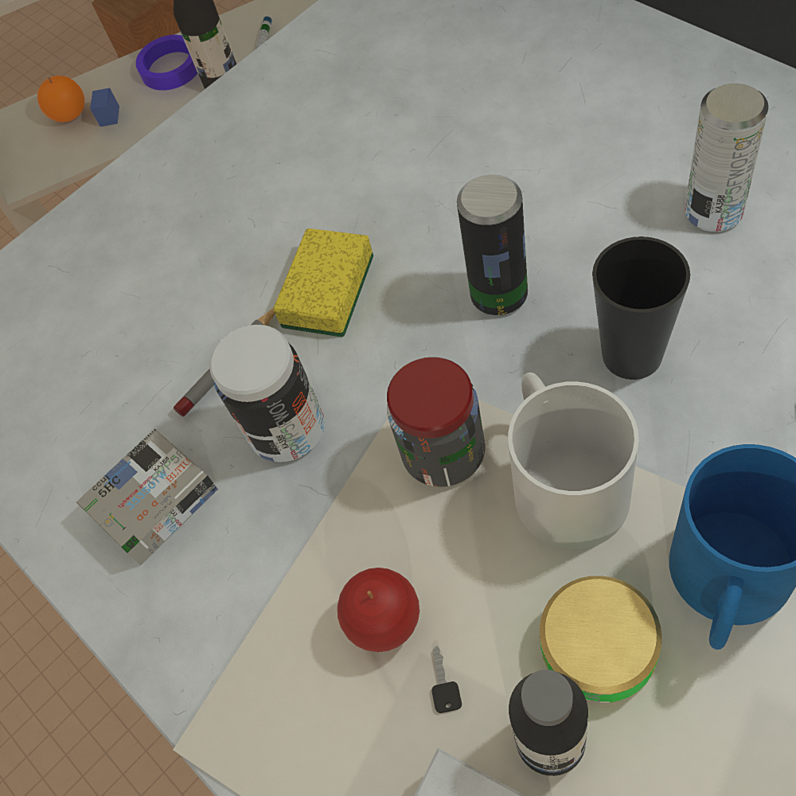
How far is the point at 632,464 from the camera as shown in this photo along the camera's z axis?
657mm

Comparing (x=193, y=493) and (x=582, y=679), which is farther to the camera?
(x=193, y=493)

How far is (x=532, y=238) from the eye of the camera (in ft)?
2.958

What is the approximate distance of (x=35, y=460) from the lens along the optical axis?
2.822 ft

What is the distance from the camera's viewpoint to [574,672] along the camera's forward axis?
654mm

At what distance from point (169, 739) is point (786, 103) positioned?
0.816 meters

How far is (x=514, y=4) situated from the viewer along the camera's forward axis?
1077 mm

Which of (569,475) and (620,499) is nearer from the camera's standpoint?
(620,499)

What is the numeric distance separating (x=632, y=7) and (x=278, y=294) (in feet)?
1.729

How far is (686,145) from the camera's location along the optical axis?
3.054 ft

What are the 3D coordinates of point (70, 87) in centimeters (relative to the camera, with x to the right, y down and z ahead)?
(-49.7, -47.0, 143.1)

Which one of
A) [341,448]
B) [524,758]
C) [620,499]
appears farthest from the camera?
[341,448]

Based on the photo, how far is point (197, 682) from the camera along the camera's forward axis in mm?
731

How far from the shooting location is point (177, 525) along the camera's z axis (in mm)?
798

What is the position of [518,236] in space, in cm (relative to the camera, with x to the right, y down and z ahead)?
(10.0, -13.3, 77.9)

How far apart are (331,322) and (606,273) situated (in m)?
0.251

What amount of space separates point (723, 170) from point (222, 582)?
543mm
